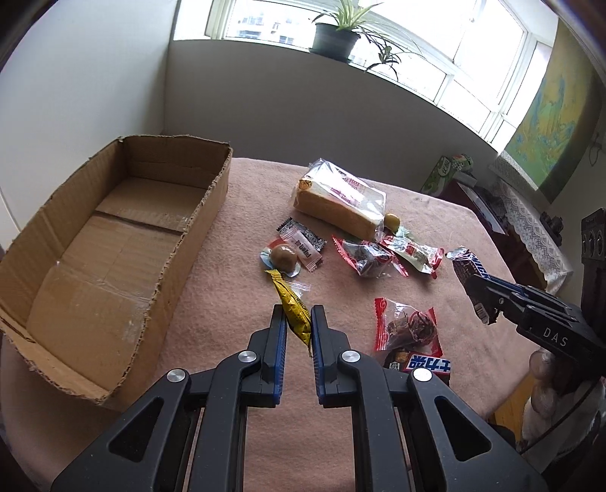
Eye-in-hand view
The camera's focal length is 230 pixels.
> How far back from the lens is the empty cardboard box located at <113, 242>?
Approximately 7.0 inches
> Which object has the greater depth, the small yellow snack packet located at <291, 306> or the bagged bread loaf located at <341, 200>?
The bagged bread loaf
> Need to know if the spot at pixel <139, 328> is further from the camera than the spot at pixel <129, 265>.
No
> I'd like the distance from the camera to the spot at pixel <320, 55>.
Approximately 20.3 inches
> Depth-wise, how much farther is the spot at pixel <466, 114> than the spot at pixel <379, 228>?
Approximately 43.5 inches
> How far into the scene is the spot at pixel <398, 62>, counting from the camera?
Approximately 16.0 inches
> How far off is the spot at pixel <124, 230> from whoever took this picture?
Approximately 7.5 inches
